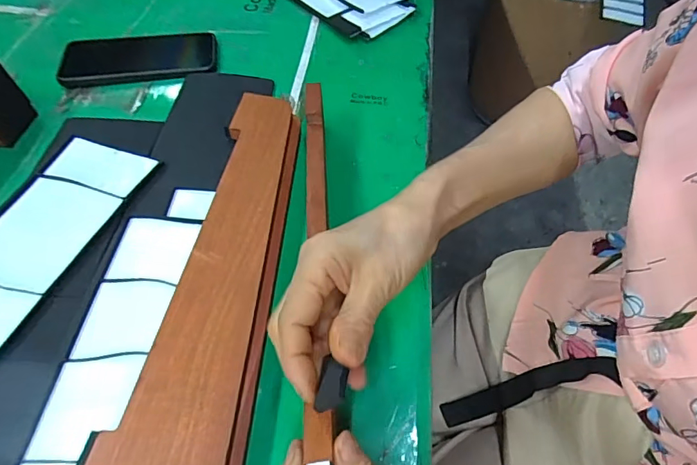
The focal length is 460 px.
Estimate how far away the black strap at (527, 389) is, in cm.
41.7
